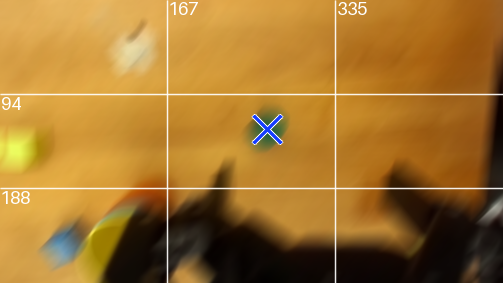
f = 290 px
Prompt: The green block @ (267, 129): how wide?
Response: 4 centimetres

